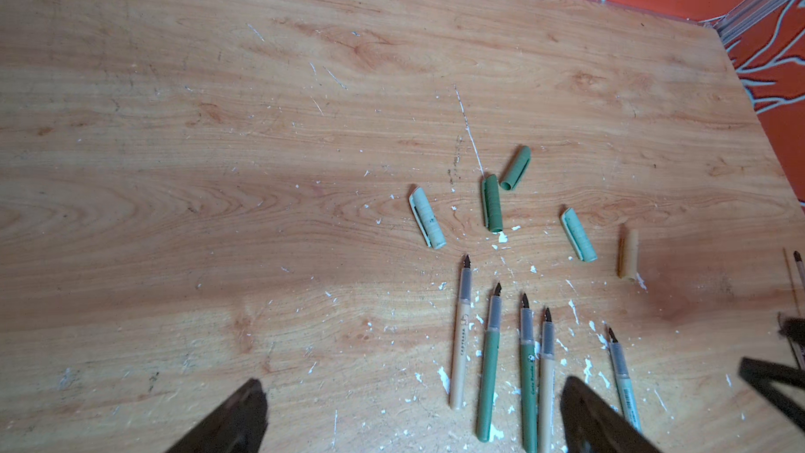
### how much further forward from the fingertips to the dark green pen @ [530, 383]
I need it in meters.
Something like 0.113 m.

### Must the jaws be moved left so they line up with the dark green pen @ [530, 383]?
no

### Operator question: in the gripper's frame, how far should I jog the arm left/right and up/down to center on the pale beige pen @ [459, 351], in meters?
In the gripper frame, pointing the fingers straight at the pale beige pen @ [459, 351] calls for a shift of 0.046 m right and 0.117 m down.

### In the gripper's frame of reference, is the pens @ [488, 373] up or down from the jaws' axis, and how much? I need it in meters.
The up/down move of the end effector in its own frame that lines it up with the pens @ [488, 373] is 0.134 m down.

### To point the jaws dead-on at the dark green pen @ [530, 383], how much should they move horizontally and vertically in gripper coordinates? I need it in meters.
The in-plane displacement from the gripper axis to the dark green pen @ [530, 383] amounts to 0.109 m right and 0.146 m down.

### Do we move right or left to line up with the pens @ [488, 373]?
Looks like right.

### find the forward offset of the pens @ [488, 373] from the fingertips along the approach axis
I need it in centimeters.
Roughly 11.4 cm.

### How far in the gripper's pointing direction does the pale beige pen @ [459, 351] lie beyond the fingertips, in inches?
Around 4.7 in forward.

